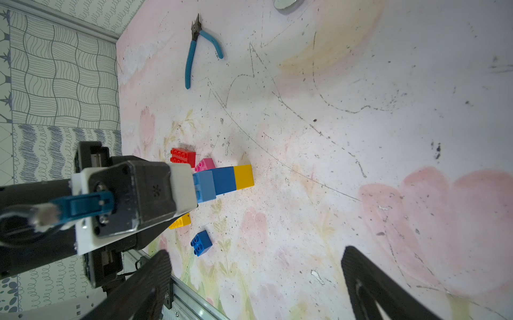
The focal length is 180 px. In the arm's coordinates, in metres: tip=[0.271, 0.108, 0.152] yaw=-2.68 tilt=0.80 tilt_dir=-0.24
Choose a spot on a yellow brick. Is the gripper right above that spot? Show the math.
Yellow brick: at (243, 171)
Spot straight below the gripper: (331, 206)
Gap right in the image ≈ -0.119 m
Gap up in the image ≈ 0.033 m
Image right, in the arm's axes = (cos(yaw), sin(yaw)) = (cos(-2.68), sin(-2.68)) = (-0.895, -0.445)
Image up, in the arm's axes = (-sin(yaw), cos(yaw)) = (0.445, -0.895)
Move = gap right · image right + gap up · image up = -0.119 · (-0.895, -0.445) + 0.033 · (0.445, -0.895) = (0.121, 0.023) m
Goal = tip + move = (0.271, 0.108) + (0.121, 0.023) = (0.392, 0.131) m
Length of the move = √(0.121² + 0.023²) = 0.123 m
Lined up (within 0.02 m)? 0.123 ≥ 0.02, so no
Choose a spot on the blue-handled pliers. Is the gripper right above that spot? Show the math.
Blue-handled pliers: at (196, 26)
Spot straight below the gripper: (331, 206)
Gap right in the image ≈ -0.237 m
Gap up in the image ≈ 0.288 m
Image right, in the arm's axes = (cos(yaw), sin(yaw)) = (cos(-2.68), sin(-2.68)) = (-0.895, -0.445)
Image up, in the arm's axes = (-sin(yaw), cos(yaw)) = (0.445, -0.895)
Move = gap right · image right + gap up · image up = -0.237 · (-0.895, -0.445) + 0.288 · (0.445, -0.895) = (0.340, -0.152) m
Goal = tip + move = (0.271, 0.108) + (0.340, -0.152) = (0.611, -0.044) m
Length of the move = √(0.340² + (-0.152)²) = 0.372 m
Lined up (within 0.02 m)? 0.372 ≥ 0.02, so no
